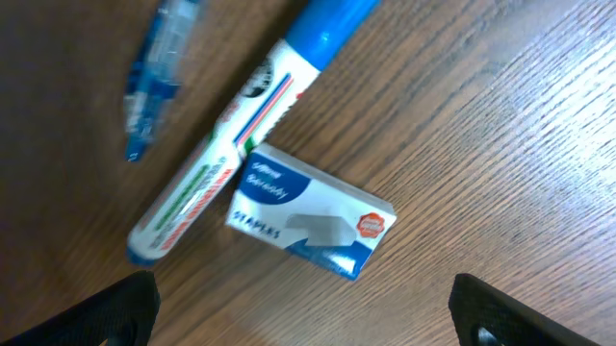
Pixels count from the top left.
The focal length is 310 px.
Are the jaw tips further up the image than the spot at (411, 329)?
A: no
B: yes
B: yes
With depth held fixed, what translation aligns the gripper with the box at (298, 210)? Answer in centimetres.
Left 0.2 cm, up 1.6 cm
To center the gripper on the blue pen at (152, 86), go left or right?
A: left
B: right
A: left
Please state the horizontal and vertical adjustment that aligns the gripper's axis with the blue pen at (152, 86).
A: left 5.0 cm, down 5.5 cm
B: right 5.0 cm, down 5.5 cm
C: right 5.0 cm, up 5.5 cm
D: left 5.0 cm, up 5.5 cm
D: left 5.0 cm, up 5.5 cm
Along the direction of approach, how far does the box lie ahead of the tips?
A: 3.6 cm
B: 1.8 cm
B: 1.8 cm
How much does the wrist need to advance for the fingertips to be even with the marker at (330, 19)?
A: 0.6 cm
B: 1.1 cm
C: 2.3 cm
C: 2.3 cm
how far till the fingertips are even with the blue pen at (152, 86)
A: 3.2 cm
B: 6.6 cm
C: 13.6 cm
A: 3.2 cm
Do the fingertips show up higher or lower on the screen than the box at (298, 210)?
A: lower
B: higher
A: lower
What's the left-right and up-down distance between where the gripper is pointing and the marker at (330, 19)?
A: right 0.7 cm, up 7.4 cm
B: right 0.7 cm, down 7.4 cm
A: right 0.7 cm, up 7.4 cm
